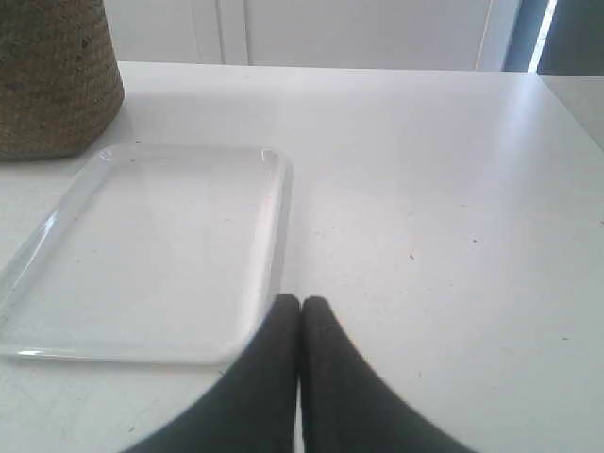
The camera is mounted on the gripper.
The basket at (57, 85) lies to the gripper's left.
Centering the tool tip on the tray at (142, 245) calls for a sideways translation of 12 centimetres left.
Seen from the camera, the tray at (142, 245) lies at a depth of 37 centimetres.
The remaining forward travel before the fingers are even with the basket at (57, 85) is 34 centimetres.
